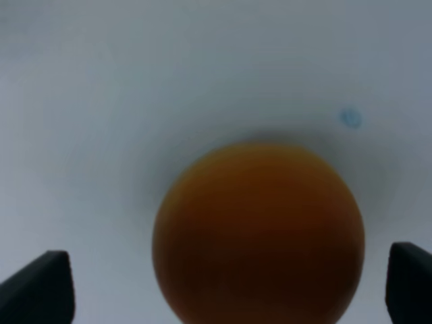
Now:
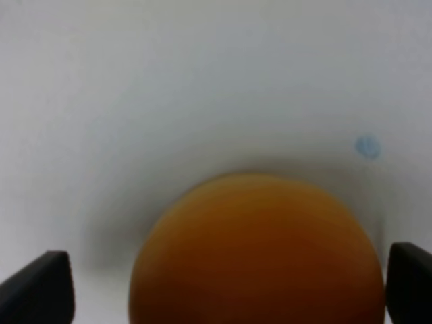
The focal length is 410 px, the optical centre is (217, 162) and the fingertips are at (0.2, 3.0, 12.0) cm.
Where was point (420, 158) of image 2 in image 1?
[397, 126]
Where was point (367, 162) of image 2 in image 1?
[351, 131]
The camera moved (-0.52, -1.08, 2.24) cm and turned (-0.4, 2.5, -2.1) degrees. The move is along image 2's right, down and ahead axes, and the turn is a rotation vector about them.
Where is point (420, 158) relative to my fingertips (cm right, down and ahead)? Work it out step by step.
In image 1: (397, 126)
Lens distortion: small
Corrected for the turn = (397, 126) rotated by (0.4, -2.5, 2.1) degrees = (377, 130)
Shift in x = 377 − 420 = -43 px
Pixels from centre = 377 − 217 = 160 px
Depth = (focal length × move right − pixels from centre × move ahead) / shift = (410 × (-0.52) − 160 × 2.24) / (-43) = (-213.2 − 358.4) / (-43) = -571.6 / (-43) = 13.3 cm
Right of the camera = (x − centre x) × depth / focal length = (420 − 217) × 13.3 / 410 = 6.6 cm
Down from the camera = (y − centre y) × depth / focal length = (158 − 162) × 13.3 / 410 = -0.1 cm
Offset = (right, down, depth) − fingertips = (6.6, -0.1, 13.3) − (0.2, 3.0, 12.0) = (6.4, -3.1, 1.3) cm
Between the fingers? no
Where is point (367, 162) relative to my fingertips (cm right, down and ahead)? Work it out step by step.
In image 1: (351, 131)
Lens distortion: small
Corrected for the turn = (351, 131) rotated by (0.4, -2.5, 2.1) degrees = (333, 133)
Shift in x = 333 − 367 = -34 px
Pixels from centre = 333 − 217 = 116 px
Depth = (focal length × move right − pixels from centre × move ahead) / shift = (410 × (-0.52) − 116 × 2.24) / (-34) = (-213.2 − 259.84) / (-34) = -473.04 / (-34) = 13.9 cm
Right of the camera = (x − centre x) × depth / focal length = (367 − 217) × 13.9 / 410 = 5.1 cm
Down from the camera = (y − centre y) × depth / focal length = (162 − 162) × 13.9 / 410 = 0.0 cm
Offset = (right, down, depth) − fingertips = (5.1, 0.0, 13.9) − (0.2, 3.0, 12.0) = (4.9, -3.0, 1.9) cm
Between the fingers? no
